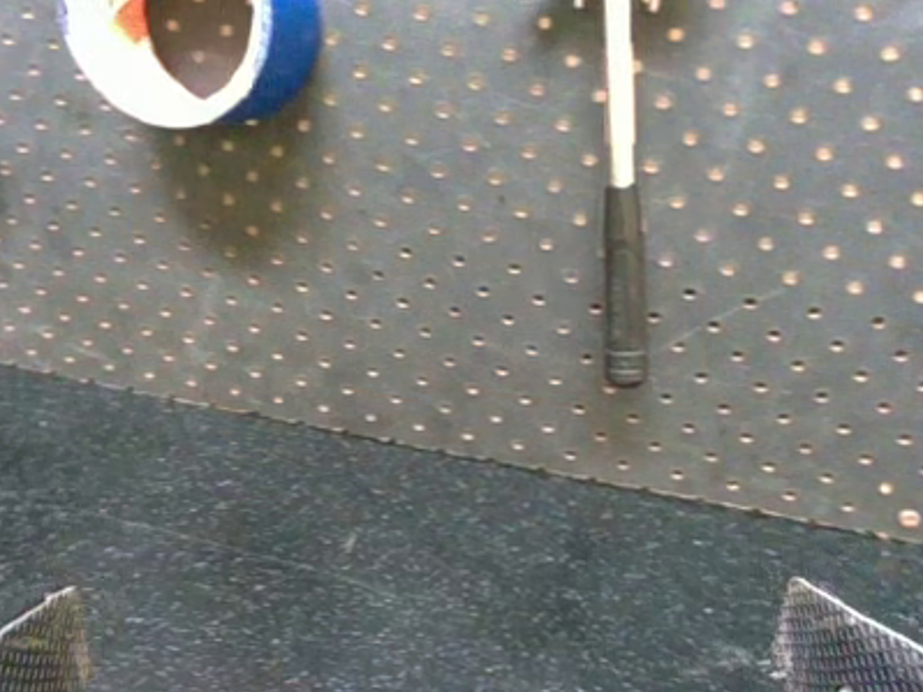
To land the fingertips on the tape roll @ column 234, row 86, translate the gripper 8.1 centimeters left, 3.0 centimeters up and 23.3 centimeters forward.
Projected onto the approach axis, the distance from the fingertips to the pegboard @ column 322, row 267 comes to 27.3 centimeters.
To reach the pegboard @ column 322, row 267, the hand has to go left.
